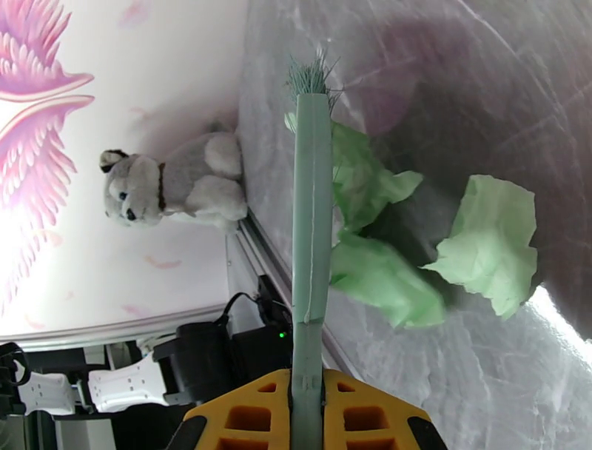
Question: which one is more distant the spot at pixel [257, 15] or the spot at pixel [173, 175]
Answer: The spot at pixel [173, 175].

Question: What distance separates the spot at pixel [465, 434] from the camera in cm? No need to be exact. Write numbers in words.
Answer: Twelve centimetres.

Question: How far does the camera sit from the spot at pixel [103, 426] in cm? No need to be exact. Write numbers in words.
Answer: Two hundred twenty-eight centimetres.

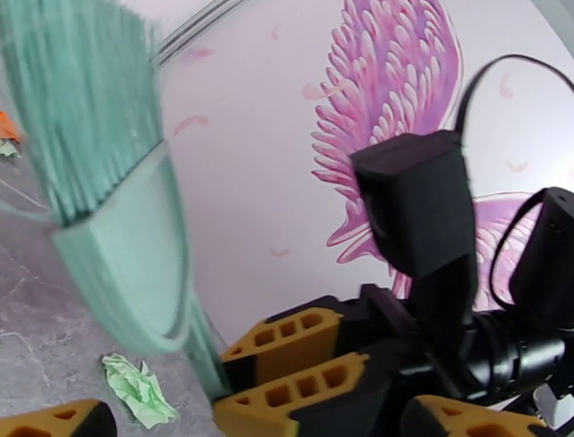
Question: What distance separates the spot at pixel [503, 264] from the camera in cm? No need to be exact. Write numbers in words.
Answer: Fifty-nine centimetres.

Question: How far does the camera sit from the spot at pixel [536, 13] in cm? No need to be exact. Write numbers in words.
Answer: Fifty-four centimetres.

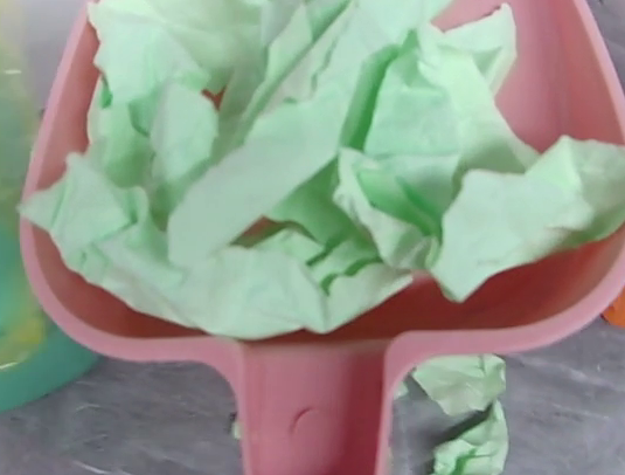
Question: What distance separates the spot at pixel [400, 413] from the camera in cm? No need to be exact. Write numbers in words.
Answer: Thirty-three centimetres.

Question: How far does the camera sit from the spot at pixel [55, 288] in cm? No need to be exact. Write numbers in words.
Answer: Eight centimetres.

